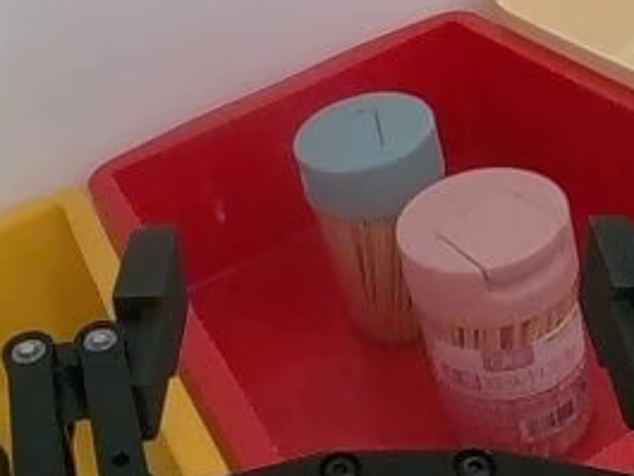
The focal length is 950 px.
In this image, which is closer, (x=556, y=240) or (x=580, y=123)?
(x=556, y=240)

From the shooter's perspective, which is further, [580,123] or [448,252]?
[580,123]

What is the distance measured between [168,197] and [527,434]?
0.597 feet

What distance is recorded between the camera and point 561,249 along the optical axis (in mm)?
257

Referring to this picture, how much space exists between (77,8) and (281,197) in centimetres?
11.7

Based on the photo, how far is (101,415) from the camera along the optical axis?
0.140m

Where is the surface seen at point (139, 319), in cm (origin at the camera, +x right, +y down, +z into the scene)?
(-2.9, 1.3, 15.6)

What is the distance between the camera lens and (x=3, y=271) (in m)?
0.374

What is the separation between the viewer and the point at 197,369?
0.269 meters

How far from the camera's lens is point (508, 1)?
417mm

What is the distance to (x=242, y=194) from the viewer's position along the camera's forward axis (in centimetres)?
40.9

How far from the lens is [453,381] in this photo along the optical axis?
28.4 centimetres

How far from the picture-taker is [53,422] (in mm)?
140

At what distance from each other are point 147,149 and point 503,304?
18.8cm

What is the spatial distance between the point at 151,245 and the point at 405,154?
0.156m

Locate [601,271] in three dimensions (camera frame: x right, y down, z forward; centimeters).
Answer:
(4.8, 0.6, 15.9)

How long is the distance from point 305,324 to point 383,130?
0.322 ft

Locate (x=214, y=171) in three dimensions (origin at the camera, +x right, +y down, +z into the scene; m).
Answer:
(-0.043, -0.029, 0.399)

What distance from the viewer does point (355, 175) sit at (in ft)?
1.010

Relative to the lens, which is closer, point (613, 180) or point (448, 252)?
point (448, 252)

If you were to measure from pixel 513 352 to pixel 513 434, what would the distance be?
0.033m
